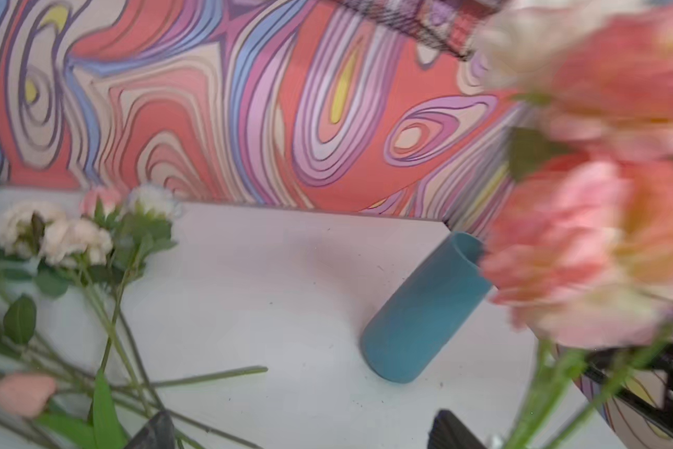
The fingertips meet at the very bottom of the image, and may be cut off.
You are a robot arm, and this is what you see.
Q: in the end effector's frame, how should the end effector translate to align with the pink rose @ 611,244? (in cm) Round it. Right by 11 centimetres / up by 3 centimetres
How far past the fingertips, in the pointing direction, is the pink rose @ 611,244? (in cm) Round it. Approximately 5 centimetres
The gripper needs to line up with the pink tulip @ 23,392; what side-to-side move does that take? (in cm) Round it. Left by 25 centimetres
In this picture, the teal cup is left of the gripper or right? Right
How far does the hand have to reach forward to get level with the teal cup? (in cm) Round it. Approximately 28 centimetres
After a 9.8 centimetres push forward along its pointing axis, is the end effector still shy of the pink tulip @ 23,392? Write 1 for yes and 0 for no. 1
